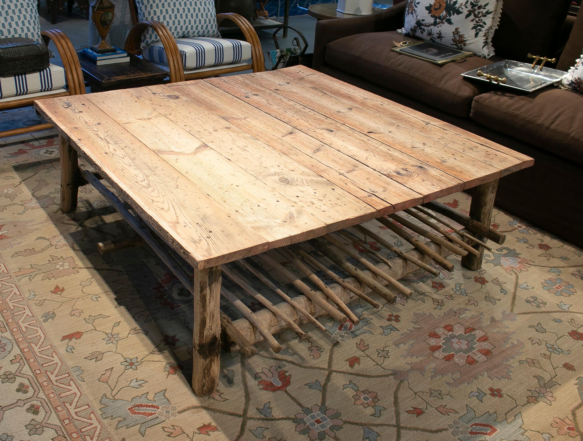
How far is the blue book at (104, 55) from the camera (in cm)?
313.1
